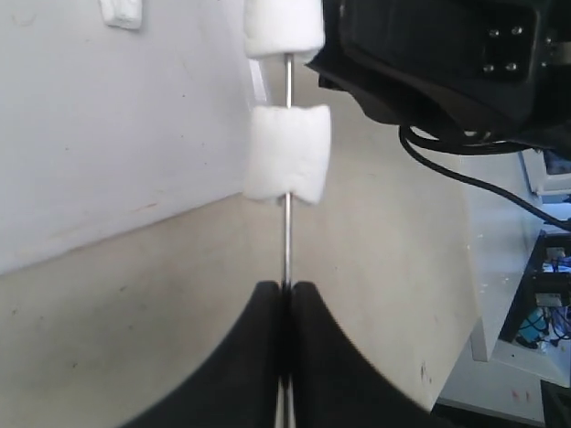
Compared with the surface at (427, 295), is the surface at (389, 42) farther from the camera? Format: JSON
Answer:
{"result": false}
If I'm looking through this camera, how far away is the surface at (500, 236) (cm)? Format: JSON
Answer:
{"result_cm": 106.2}
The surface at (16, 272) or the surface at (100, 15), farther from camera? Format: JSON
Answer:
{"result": "surface at (100, 15)"}
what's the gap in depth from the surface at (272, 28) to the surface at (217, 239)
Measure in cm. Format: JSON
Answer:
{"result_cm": 16.3}
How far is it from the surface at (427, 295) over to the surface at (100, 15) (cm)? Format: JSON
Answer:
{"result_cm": 50.3}
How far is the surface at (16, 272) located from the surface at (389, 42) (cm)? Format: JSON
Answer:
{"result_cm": 15.7}
